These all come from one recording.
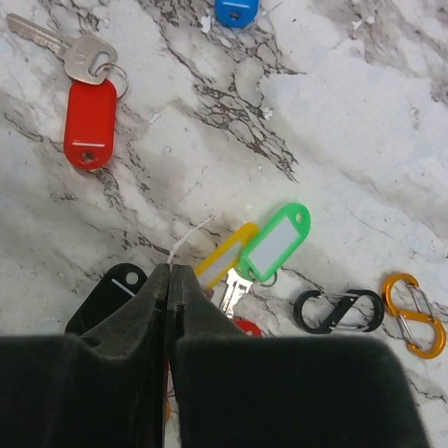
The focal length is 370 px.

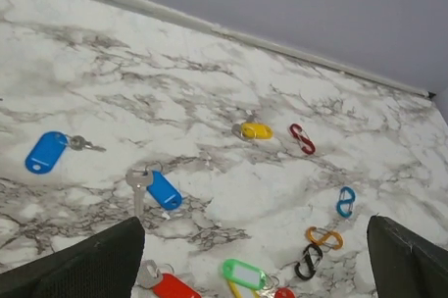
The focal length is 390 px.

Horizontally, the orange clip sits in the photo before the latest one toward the right.
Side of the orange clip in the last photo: right.
